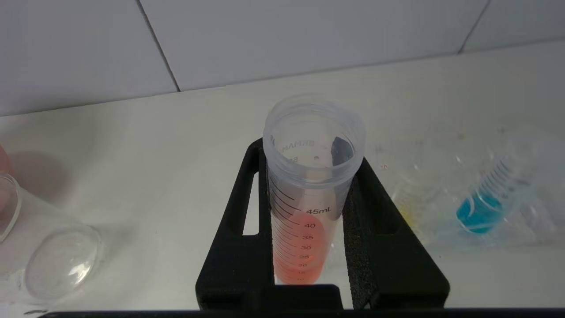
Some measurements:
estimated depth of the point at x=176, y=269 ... 26.8 centimetres
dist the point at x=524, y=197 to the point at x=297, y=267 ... 28.6 centimetres
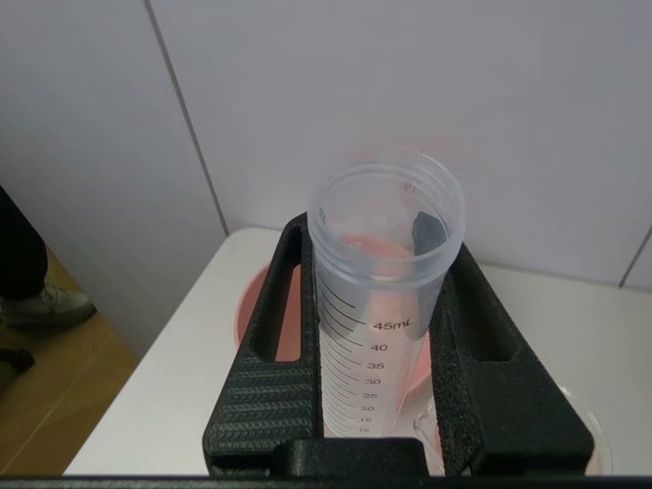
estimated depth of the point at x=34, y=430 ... 108.8 centimetres
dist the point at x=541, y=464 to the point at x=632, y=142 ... 31.2 centimetres
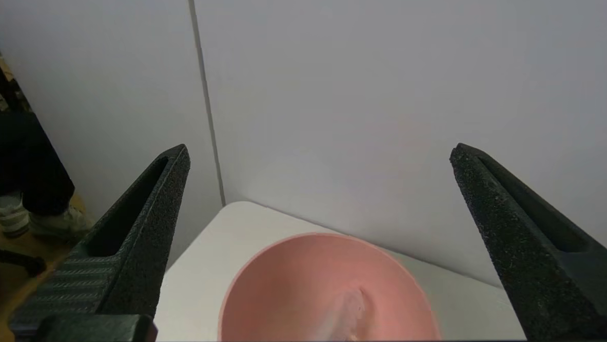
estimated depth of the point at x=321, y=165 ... 33.4 centimetres
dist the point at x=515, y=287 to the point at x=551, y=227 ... 1.7 centimetres
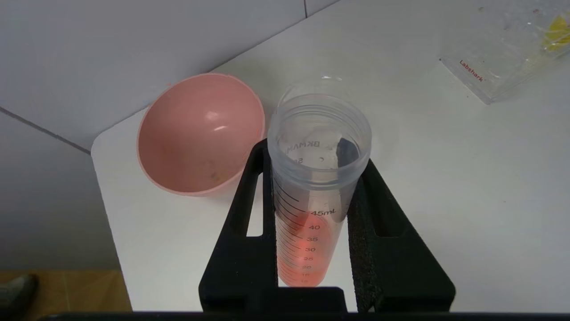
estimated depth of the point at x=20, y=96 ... 32.5 centimetres
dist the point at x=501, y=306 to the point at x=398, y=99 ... 24.9 centimetres
